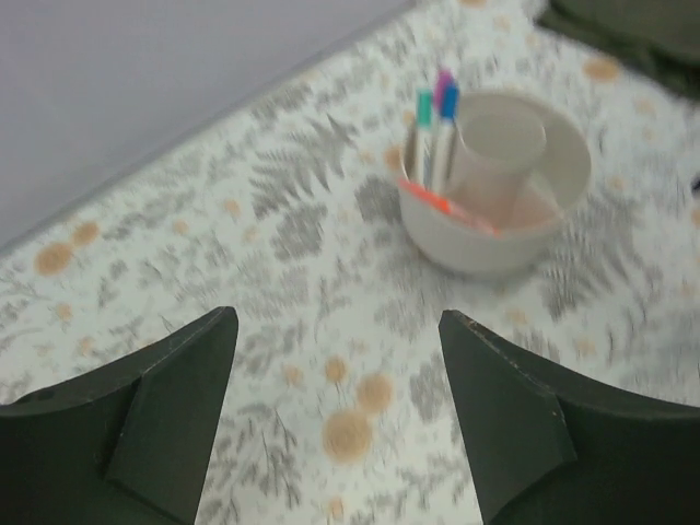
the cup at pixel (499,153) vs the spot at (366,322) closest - The cup at pixel (499,153).
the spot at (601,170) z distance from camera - 43.8 centimetres.
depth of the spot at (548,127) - 35.0 centimetres.
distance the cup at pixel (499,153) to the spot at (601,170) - 19.3 centimetres.
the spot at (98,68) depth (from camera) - 41.4 centimetres.
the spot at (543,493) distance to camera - 7.5 centimetres.
